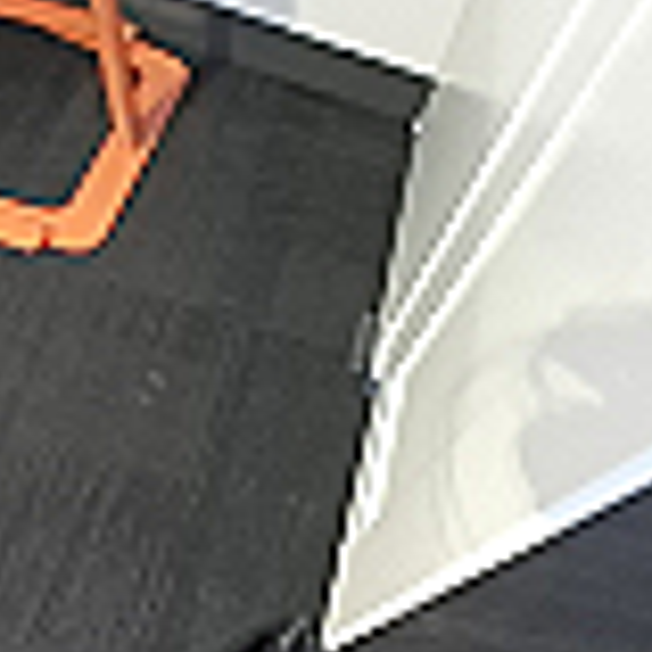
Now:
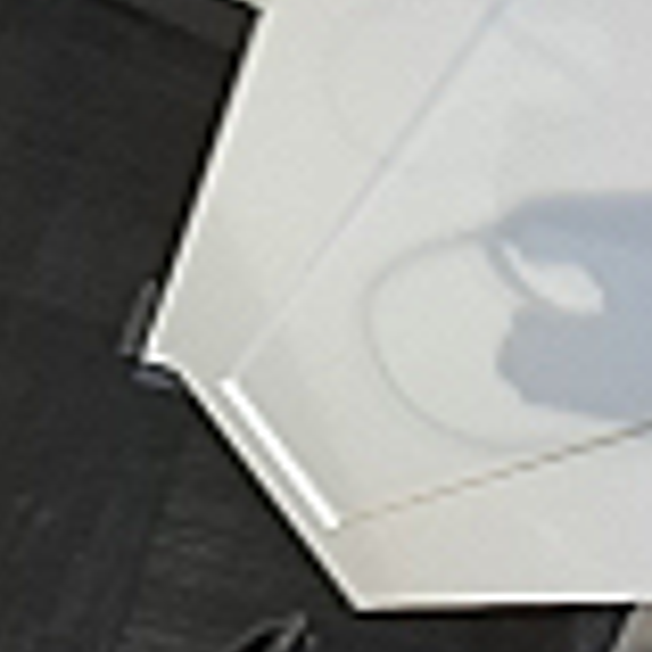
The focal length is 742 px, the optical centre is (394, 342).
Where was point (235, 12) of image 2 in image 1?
[411, 86]
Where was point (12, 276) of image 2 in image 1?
[259, 313]
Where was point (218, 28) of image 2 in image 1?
[397, 103]
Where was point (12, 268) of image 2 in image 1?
[258, 307]
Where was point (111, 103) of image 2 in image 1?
[315, 170]
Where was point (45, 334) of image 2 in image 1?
[291, 359]
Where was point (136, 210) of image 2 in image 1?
[347, 254]
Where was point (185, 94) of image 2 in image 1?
[371, 158]
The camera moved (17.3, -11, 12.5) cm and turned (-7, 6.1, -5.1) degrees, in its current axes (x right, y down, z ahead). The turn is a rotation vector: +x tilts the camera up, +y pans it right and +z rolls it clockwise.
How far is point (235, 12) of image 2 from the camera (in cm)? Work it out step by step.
In image 1: (411, 86)
Lens distortion: small
Corrected for the turn = (411, 86) rotated by (7, -6.1, 5.1) degrees = (359, -22)
Disparity in x = 359 - 235 = 124 px
Pixels from centre = 359 - 394 = -35 px
Depth = (focal length · move right - pixels from centre · move ahead) / disparity = (742 · 17.3 - (-35) · 12.5) / 124 = (12836.6 - (-437.5)) / 124 = 13274.1 / 124 = 107.0 cm
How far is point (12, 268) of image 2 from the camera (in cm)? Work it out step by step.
In image 1: (258, 307)
Lens distortion: small
Corrected for the turn = (258, 307) rotated by (7, -6.1, 5.1) degrees = (180, 197)
Disparity in x = 180 - 12 = 168 px
Pixels from centre = 180 - 394 = -214 px
Depth = (focal length · move right - pixels from centre · move ahead) / disparity = (742 · 17.3 - (-214) · 12.5) / 168 = (12836.6 - (-2675)) / 168 = 15511.6 / 168 = 92.3 cm
